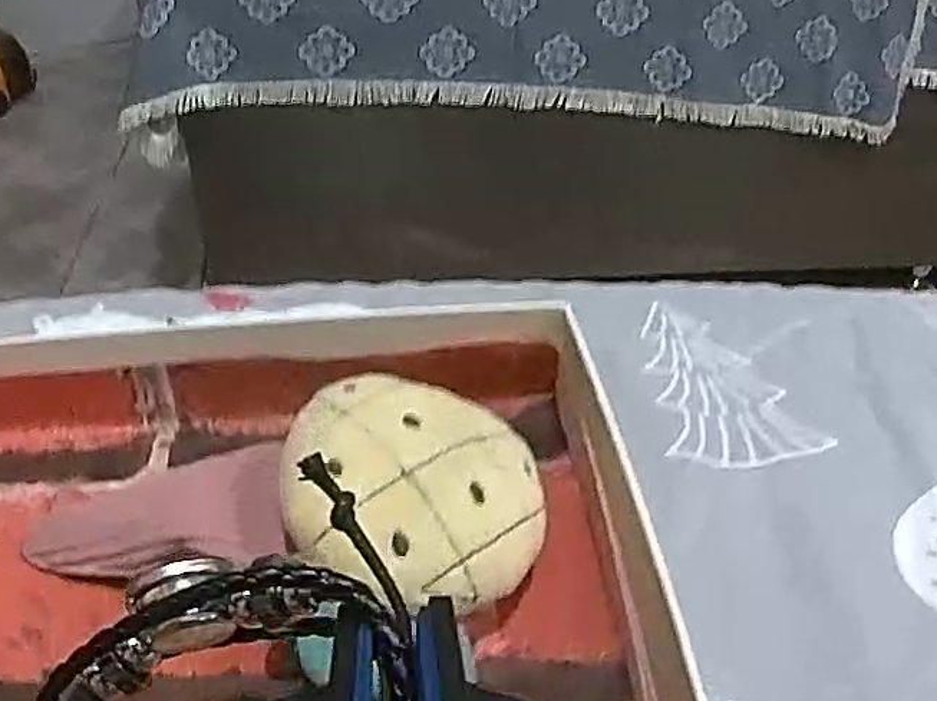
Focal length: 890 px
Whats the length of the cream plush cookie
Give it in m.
0.062 meters
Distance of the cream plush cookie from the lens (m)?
0.189 meters
